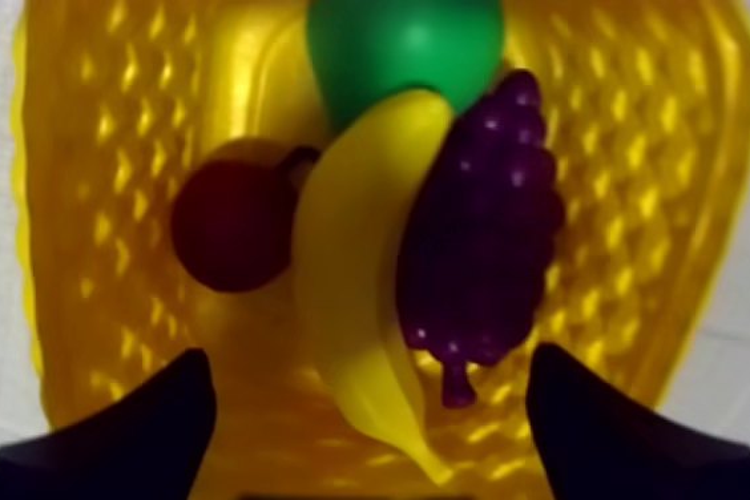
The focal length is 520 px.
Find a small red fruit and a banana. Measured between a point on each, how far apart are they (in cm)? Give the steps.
Small red fruit: pixel (229, 226), depth ≈ 15.9 cm
Banana: pixel (369, 293), depth ≈ 16.0 cm
Gap across the image ≈ 4.9 cm
Depth gap = 16.0 - 15.9 = 0.1 cm
Total distance = sqrt(gap across the image^2 + depth gap^2) = sqrt(4.9^2 + 0.1^2) = 4.9 cm
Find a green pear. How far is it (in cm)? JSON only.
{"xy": [402, 48], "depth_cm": 13.0}
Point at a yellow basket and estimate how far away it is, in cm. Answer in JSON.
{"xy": [103, 160], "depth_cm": 11.7}
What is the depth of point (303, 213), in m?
0.149
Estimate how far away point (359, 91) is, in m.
0.138
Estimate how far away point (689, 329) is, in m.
0.136
